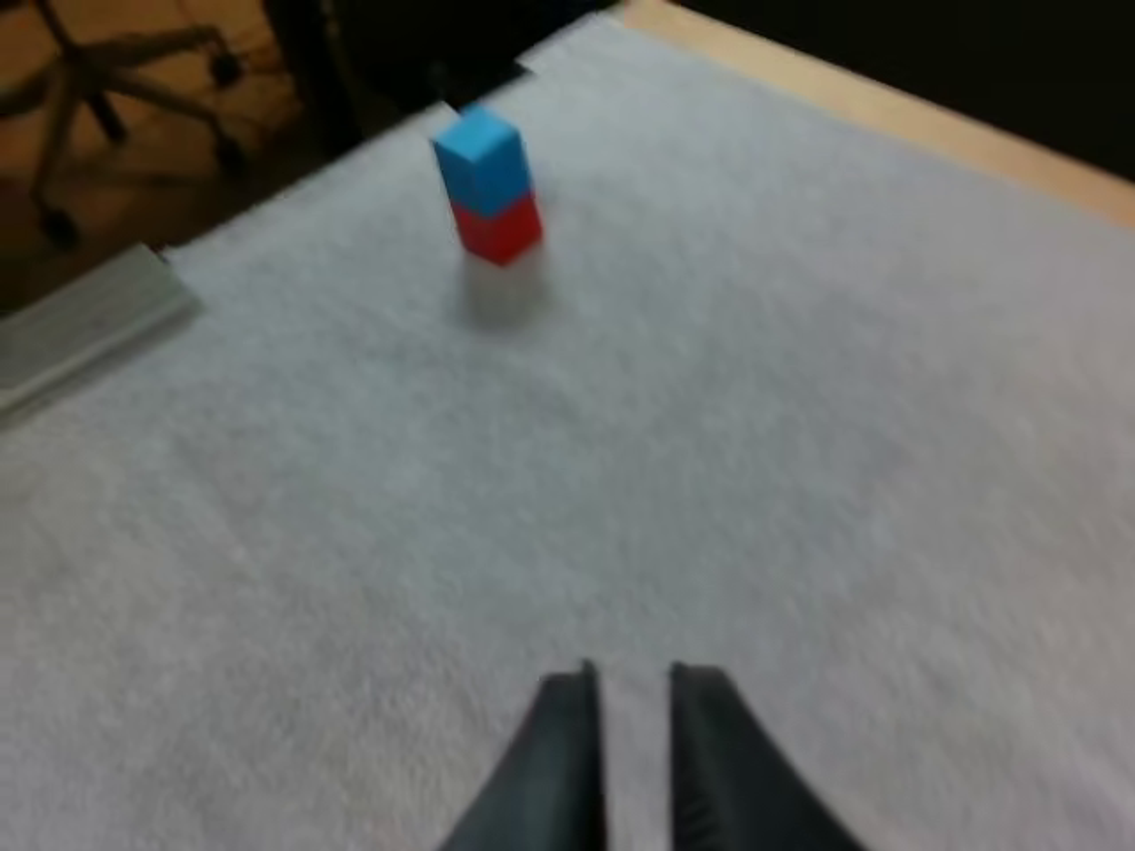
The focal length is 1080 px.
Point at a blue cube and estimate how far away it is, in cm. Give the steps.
Position in the image: (483, 163)
Endpoints: (467, 110), (498, 214)
Size in the image = √((498 − 467)² + (214 − 110)²) = 109 px
Actual size ≈ 6.3 cm
Distance from the camera = focal length × actual size ÷ size in the image = 1080 × 6.3 ÷ 109 = 62.4 cm
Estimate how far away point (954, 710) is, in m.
0.441
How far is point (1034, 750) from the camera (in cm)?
42.5
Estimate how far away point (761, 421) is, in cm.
55.8
